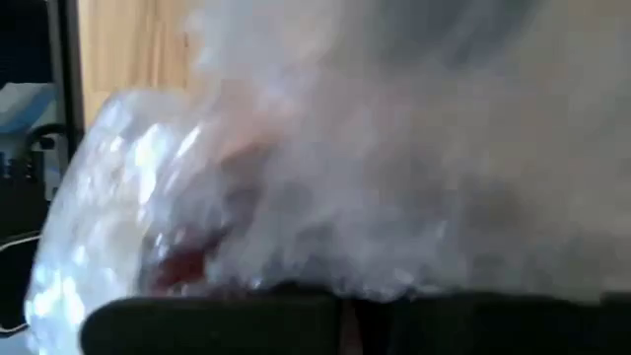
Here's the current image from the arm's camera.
Find which of the spot at pixel x=92, y=105 and the spot at pixel x=430, y=338 lies farther from the camera. -> spot at pixel x=92, y=105
Please tell me the depth of the spot at pixel x=77, y=117 as seen from the camera. Measure in metres. Number only. -> 0.186
I'd like the distance from the camera to the spot at pixel x=80, y=75. Measure in metres. Number only. -> 0.183
I'd like the distance from the camera to the spot at pixel x=153, y=78. Measure in metres. Number only. -> 0.177
What distance separates the spot at pixel x=153, y=78 from the spot at pixel x=19, y=147, in metres? Number only. -> 0.077
